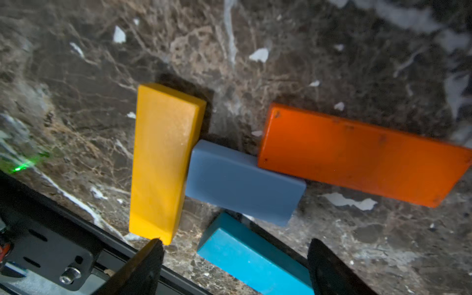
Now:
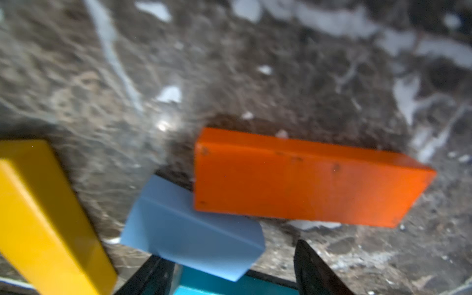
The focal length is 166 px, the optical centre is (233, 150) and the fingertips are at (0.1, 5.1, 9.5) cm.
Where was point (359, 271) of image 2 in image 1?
[380, 268]
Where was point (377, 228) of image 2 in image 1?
[407, 219]
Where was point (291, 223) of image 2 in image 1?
[326, 196]
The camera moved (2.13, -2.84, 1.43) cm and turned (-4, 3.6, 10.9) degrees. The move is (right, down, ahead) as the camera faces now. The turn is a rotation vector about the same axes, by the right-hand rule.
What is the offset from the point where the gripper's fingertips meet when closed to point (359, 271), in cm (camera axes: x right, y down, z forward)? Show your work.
In image 1: (380, 268)
Lens distortion: small
Without the rotation = (380, 268) rotated by (4, -3.6, -10.9) degrees = (374, 220)
Disparity in y = 220 - 271 = -51 px
Pixels from centre = 220 - 150 = 70 px
Depth = (focal length * move down - pixels from centre * move ahead) / disparity = (166 * (-2.84) - 70 * 1.43) / (-51) = (-471.44 - 100.1) / (-51) = -571.54 / (-51) = 11.2 cm
Right of the camera ~ 8.6 cm
Down from the camera ~ 7.7 cm
From the fingertips = (right, down, depth) - fingertips = (8.6, 7.7, 11.2) - (0.1, 5.1, 9.5) = (8.5, 2.6, 1.7) cm
Between the fingers? no
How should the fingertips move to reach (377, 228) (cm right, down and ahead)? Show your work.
In image 1: (407, 219)
Lens distortion: small
Without the rotation = (407, 219) rotated by (4, -3.6, -10.9) degrees = (391, 172)
Disparity in y = 172 - 228 = -56 px
Pixels from centre = 172 - 150 = 22 px
Depth = (focal length * move down - pixels from centre * move ahead) / disparity = (166 * (-2.84) - 22 * 1.43) / (-56) = (-471.44 - 31.46) / (-56) = -502.9 / (-56) = 9.0 cm
Right of the camera ~ 7.8 cm
Down from the camera ~ 4.0 cm
From the fingertips = (right, down, depth) - fingertips = (7.8, 4.0, 9.0) - (0.1, 5.1, 9.5) = (7.7, -1.1, -0.5) cm
Between the fingers? no
